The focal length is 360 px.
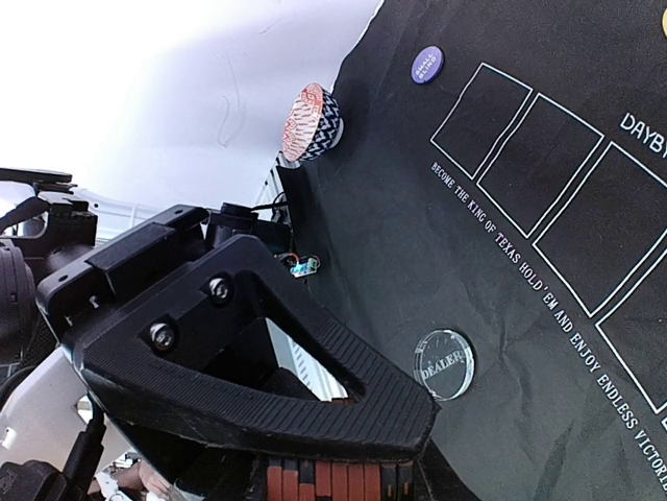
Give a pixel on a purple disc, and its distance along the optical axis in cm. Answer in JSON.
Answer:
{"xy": [426, 63], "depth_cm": 34.5}

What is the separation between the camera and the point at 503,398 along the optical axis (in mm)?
225

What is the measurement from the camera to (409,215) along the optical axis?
0.346 m

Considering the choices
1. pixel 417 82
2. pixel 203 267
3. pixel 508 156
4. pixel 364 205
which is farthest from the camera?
pixel 364 205

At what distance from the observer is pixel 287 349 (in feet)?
1.645

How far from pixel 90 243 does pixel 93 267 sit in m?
0.131

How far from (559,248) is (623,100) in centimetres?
11.6

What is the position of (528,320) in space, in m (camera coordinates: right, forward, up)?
(0.137, 0.222, -0.051)

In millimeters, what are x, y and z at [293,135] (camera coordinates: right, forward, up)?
(-60, 490, 163)

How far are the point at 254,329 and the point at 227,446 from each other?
0.049 m

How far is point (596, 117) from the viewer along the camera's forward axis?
0.189 m

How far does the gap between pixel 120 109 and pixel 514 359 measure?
2.126ft

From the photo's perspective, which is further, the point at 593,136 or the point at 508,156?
the point at 508,156

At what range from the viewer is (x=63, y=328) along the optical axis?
78 millimetres

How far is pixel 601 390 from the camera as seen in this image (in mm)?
165

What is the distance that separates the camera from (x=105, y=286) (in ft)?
0.284

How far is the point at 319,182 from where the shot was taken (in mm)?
513

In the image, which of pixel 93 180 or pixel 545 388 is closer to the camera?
pixel 545 388
